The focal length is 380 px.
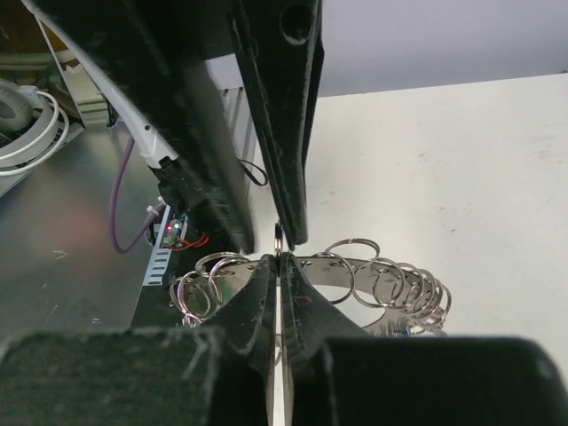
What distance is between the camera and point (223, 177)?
0.406 feet

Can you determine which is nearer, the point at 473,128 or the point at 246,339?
the point at 246,339

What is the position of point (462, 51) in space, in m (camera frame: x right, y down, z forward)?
(0.299, -0.271, 0.639)

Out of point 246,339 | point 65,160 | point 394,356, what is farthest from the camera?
point 65,160

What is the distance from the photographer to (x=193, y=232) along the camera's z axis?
0.520 m

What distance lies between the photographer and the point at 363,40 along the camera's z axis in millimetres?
638

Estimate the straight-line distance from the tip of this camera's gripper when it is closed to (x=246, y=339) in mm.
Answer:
78

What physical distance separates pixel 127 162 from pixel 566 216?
2.113 ft

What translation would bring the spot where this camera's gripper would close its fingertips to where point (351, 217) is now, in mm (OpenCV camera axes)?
(92, -13, 360)

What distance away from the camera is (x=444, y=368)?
31 millimetres

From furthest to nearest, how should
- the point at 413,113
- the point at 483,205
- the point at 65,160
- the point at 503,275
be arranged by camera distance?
the point at 65,160
the point at 413,113
the point at 483,205
the point at 503,275

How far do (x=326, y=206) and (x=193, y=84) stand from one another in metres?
0.432

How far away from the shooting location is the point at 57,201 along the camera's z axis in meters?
0.637

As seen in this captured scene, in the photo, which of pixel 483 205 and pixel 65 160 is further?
pixel 65 160

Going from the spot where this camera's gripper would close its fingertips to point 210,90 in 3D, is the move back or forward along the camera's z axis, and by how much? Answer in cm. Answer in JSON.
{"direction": "back", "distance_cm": 3.1}

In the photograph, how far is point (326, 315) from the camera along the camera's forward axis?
8.6 centimetres

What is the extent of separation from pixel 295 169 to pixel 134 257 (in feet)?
1.519

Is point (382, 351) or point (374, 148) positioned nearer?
point (382, 351)

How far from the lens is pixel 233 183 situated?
0.132 m

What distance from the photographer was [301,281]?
112 millimetres

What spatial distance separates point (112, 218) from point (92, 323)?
0.534 ft

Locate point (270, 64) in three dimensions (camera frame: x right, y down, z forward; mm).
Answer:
(-4, -41, 106)

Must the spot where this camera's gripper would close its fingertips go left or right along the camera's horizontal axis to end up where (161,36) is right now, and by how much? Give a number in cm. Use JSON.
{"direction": "left", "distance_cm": 2.8}

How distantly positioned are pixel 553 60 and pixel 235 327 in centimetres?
77.6

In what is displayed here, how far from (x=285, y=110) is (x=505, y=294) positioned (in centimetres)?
40.0

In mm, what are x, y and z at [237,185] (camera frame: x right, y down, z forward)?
(-17, -10, 137)

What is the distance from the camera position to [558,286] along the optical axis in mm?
406
